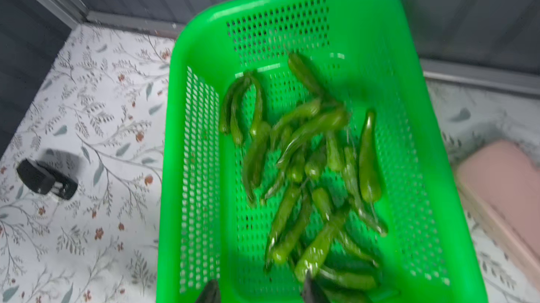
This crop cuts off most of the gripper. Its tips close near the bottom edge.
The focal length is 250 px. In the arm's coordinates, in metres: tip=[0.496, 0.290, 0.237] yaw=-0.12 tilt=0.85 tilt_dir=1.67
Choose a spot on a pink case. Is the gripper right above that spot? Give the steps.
Pink case: at (536, 227)
Spot straight below the gripper: (306, 268)
Gap right in the picture ≈ 0.215 m
Gap up in the picture ≈ 0.038 m
Picture right, in the arm's axes = (cos(yaw), sin(yaw)) = (cos(-0.12), sin(-0.12)) = (0.993, -0.120)
Picture up, in the arm's axes = (-sin(yaw), cos(yaw)) = (0.120, 0.993)
Move = gap right × picture right + gap up × picture up = 0.215 × (0.993, -0.120) + 0.038 × (0.120, 0.993) = (0.218, 0.012) m
Target = tip + move = (0.496, 0.290) + (0.218, 0.012) = (0.714, 0.302) m
Length of the move = √(0.218² + 0.012²) = 0.218 m
Lined up (within 0.02 m)? 0.218 ≥ 0.02, so no
